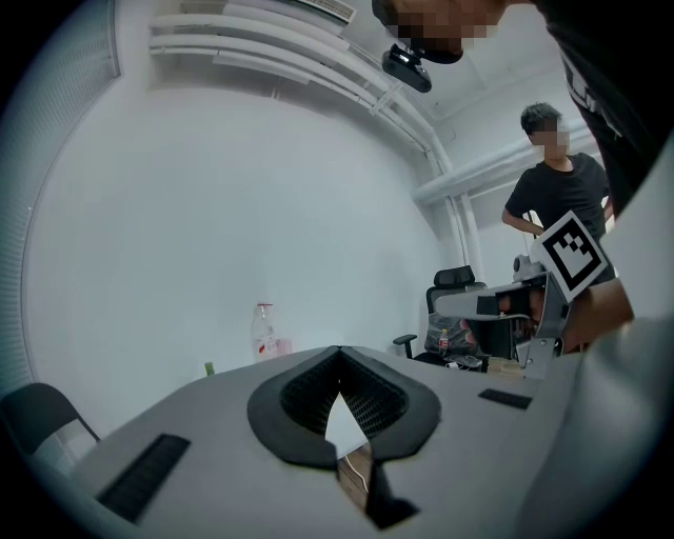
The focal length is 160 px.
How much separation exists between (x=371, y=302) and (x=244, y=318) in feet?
2.621

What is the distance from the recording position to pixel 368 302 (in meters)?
1.081

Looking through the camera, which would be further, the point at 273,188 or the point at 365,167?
the point at 365,167

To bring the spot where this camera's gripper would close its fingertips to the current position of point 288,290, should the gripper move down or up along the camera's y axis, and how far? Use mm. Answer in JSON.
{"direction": "down", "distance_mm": 52}

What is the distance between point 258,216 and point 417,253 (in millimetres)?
1469

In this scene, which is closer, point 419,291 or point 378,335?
point 378,335

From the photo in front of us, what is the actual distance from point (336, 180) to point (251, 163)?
591 mm

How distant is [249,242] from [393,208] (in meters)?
1.273

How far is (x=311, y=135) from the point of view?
3.319ft

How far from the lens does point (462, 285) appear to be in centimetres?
109.7

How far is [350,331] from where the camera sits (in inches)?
38.21

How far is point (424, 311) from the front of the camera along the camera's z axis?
4.887 feet

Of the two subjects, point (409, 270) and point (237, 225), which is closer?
point (237, 225)

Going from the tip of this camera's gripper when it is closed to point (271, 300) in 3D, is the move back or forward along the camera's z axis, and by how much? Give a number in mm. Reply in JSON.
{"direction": "forward", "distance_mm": 632}

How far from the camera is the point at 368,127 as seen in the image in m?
1.466

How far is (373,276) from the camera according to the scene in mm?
1143

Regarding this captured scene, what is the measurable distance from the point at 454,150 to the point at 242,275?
2.487 metres

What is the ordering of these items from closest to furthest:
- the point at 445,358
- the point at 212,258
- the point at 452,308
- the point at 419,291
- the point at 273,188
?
the point at 452,308 < the point at 212,258 < the point at 273,188 < the point at 445,358 < the point at 419,291

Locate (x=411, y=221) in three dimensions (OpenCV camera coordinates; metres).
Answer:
(0.789, -0.517, 1.568)

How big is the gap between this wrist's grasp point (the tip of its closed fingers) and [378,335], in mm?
1115

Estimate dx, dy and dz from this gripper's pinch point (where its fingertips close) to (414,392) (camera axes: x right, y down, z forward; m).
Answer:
(0.025, -0.001, -0.056)

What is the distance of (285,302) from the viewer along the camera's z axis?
0.781 m

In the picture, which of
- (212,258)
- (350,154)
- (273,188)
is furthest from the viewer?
(350,154)

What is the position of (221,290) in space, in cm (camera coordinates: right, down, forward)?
(-51.9, 9.1, 61.8)

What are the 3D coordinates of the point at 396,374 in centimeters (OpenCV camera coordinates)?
(2.9, 5.1, 6.7)

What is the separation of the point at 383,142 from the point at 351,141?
0.635 metres

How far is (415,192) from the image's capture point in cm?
164.2
